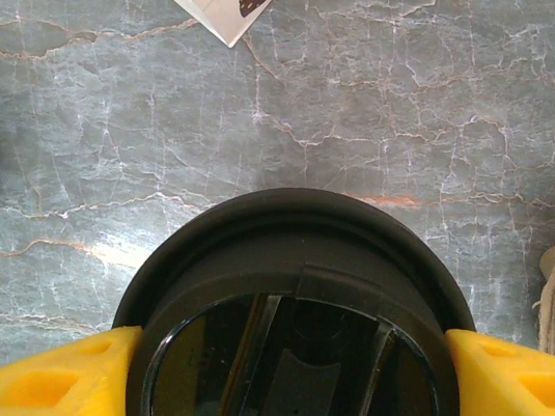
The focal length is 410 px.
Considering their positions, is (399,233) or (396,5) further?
(396,5)

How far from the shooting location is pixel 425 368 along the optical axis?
78mm

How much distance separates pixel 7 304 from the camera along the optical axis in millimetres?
215

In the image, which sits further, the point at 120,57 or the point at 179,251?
the point at 120,57

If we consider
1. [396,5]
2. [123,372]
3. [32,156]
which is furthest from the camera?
[32,156]

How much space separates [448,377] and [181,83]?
16.7cm

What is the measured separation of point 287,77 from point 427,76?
0.066 metres

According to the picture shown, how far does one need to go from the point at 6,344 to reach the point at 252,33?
20.3 cm

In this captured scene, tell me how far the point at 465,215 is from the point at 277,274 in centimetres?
15.4

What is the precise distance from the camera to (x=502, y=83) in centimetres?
18.4

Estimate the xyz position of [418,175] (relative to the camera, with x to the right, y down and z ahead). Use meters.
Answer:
(0.069, -0.016, 0.193)

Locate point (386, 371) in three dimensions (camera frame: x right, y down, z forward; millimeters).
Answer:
(22, 33, 81)

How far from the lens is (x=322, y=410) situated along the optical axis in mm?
86

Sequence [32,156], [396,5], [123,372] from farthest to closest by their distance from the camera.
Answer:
[32,156]
[396,5]
[123,372]

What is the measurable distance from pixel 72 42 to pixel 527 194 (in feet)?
0.757

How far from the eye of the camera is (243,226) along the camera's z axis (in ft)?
0.289

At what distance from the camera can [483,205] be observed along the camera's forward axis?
194 millimetres

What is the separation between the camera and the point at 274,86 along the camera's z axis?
7.50 inches

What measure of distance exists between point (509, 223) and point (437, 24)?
4.04 inches

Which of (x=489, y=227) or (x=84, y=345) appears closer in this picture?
(x=84, y=345)

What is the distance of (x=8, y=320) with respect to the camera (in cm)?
21.7

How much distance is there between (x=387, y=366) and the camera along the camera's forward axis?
3.19 inches

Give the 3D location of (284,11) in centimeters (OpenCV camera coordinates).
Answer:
(0.3, -9.1, 18.4)
